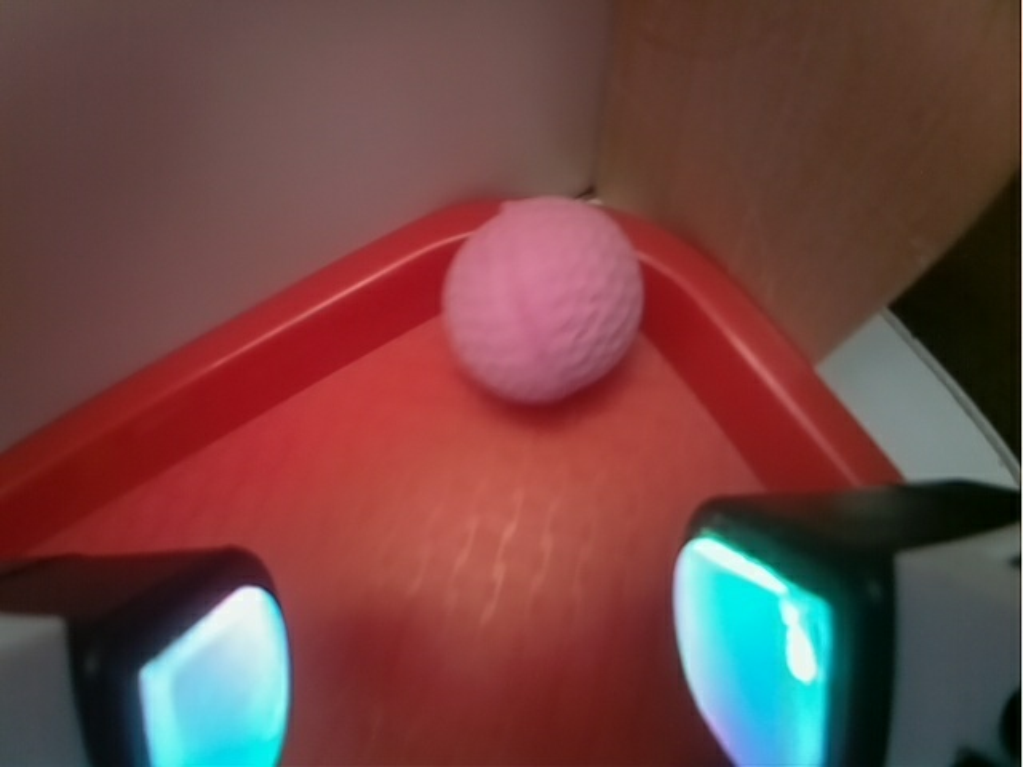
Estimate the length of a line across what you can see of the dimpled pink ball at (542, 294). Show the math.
Actual span: about 3.7 cm
Edges: (542, 198), (542, 401)
Span in the image = 401 - 198 = 203 px
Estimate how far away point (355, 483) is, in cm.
11.8
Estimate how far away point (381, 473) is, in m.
0.12
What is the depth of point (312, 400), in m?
0.12
